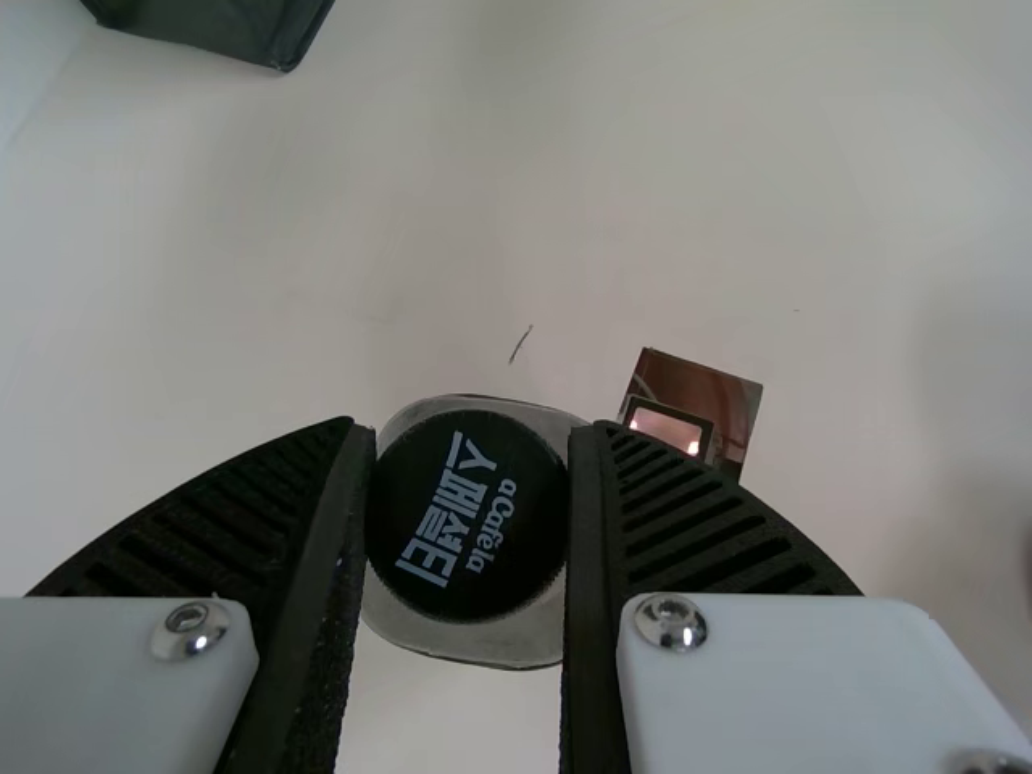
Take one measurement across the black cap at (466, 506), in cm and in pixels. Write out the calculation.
Physical size: about 3.7 cm
Endpoints: (466, 410), (466, 621)
Size in pixels = 621 - 410 = 211 px
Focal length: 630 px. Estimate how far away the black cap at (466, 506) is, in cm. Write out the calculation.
Distance from the camera = focal length * physical size / size in pixels = 630 * 3.7 / 211 = 11.0 cm
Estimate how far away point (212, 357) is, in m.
0.310
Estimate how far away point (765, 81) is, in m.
0.347
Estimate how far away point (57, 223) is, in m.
0.336
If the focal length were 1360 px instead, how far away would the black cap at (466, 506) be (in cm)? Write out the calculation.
Distance from the camera = focal length * physical size / size in pixels = 1360 * 3.7 / 211 = 23.8 cm
